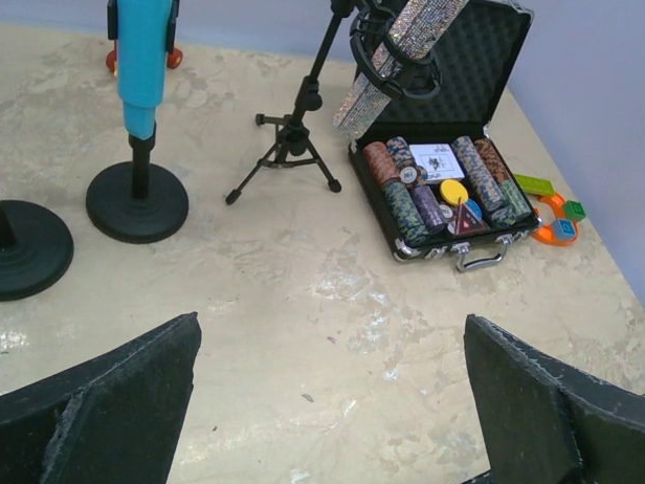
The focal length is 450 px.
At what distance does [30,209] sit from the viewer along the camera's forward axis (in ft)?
1.60

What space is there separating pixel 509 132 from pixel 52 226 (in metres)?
0.82

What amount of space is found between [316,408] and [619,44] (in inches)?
33.60

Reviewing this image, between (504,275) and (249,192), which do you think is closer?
(249,192)

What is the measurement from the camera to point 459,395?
1.841 ft

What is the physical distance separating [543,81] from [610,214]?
33.1 cm

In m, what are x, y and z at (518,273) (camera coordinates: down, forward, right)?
(0.052, 0.710, 0.321)

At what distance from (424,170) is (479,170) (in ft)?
0.36

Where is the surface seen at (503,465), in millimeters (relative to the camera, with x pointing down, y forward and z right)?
(54, 105, 44)

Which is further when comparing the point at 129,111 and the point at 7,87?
the point at 7,87

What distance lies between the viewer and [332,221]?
634mm

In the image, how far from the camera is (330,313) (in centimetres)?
56.1

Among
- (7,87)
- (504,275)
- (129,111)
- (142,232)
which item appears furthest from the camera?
(504,275)

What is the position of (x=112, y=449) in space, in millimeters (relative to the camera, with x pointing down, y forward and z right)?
(43, 95, -43)

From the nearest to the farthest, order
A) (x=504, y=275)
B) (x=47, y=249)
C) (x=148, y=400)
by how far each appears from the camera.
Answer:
(x=148, y=400) < (x=47, y=249) < (x=504, y=275)

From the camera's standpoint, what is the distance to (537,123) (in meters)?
0.98

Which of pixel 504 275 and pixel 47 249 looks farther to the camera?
pixel 504 275

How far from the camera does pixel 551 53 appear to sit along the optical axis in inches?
36.82

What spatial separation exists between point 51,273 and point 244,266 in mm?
196

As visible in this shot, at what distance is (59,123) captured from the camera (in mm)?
568

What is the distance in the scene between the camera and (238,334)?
1.670ft

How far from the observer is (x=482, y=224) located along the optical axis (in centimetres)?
70.6

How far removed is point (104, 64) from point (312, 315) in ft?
1.47
